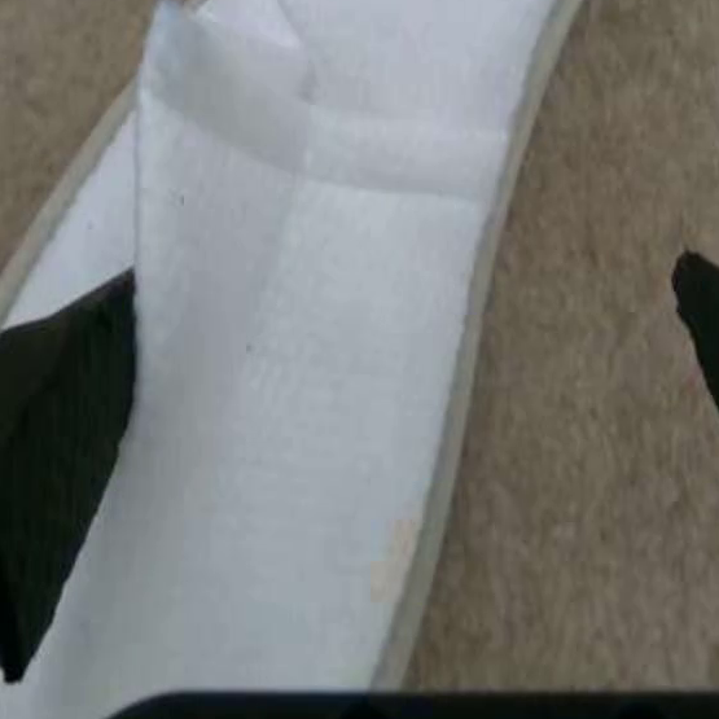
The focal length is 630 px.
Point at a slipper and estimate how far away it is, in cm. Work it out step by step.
Pixel: (299, 175)
Opposite edges: (45, 205), (478, 326)
Span in pixels = √((478 - 45)² + (326 - 205)²) = 450 px
Actual span ≈ 11.5 cm
Distance from the camera = focal length · actual span / span in pixels = 630 · 11.5 / 450 = 16.1 cm
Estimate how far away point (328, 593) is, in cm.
14.1
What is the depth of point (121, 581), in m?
0.131
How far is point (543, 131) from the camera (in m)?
0.186
